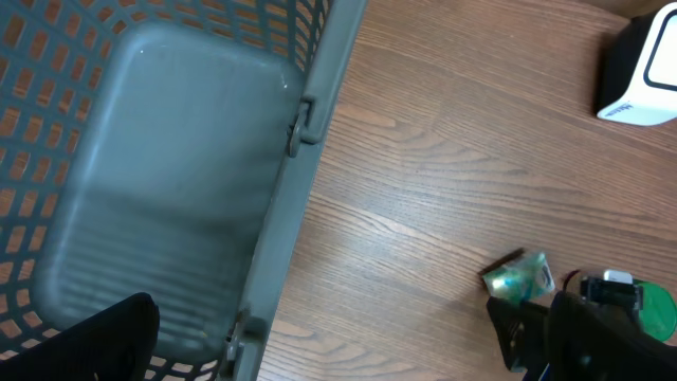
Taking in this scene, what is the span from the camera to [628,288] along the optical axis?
0.301 meters

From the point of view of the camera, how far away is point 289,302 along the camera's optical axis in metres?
0.421

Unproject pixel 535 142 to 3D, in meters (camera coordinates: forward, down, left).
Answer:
(0.453, -0.066, -0.260)

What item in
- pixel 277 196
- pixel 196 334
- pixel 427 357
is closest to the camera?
pixel 277 196

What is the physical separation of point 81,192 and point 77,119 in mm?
83

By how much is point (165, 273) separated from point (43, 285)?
0.430 ft

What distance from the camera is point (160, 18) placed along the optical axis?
39.7 cm

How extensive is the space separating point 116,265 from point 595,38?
679 mm

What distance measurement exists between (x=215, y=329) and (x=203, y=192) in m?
0.158

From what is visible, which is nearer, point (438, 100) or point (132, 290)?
point (132, 290)

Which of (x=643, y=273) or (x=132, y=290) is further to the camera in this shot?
(x=643, y=273)

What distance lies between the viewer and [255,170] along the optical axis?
1.332 feet

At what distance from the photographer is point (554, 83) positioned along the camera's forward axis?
0.460 metres

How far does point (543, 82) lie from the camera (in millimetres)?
459

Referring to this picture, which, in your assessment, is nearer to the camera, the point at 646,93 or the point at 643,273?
the point at 646,93

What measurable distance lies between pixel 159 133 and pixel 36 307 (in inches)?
9.10

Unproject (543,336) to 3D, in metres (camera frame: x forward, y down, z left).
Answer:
(0.311, 0.132, -0.186)

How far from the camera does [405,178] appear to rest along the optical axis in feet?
1.441

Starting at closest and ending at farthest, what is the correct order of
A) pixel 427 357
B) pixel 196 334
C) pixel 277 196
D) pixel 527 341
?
pixel 277 196, pixel 527 341, pixel 196 334, pixel 427 357

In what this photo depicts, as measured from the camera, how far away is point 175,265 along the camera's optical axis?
394 mm

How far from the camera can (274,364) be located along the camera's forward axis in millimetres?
415

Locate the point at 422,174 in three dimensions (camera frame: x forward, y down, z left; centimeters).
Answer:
(44.1, -2.3, -10.6)

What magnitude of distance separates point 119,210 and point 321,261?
0.243 m
